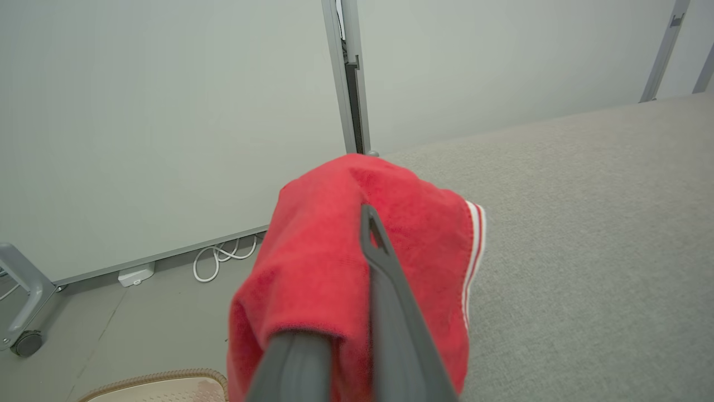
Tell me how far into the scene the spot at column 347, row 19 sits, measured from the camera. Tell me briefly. Looks like 600 mm.
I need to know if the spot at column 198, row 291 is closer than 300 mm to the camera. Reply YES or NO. NO
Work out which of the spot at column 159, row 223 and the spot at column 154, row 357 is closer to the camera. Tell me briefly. Going with the spot at column 154, row 357.
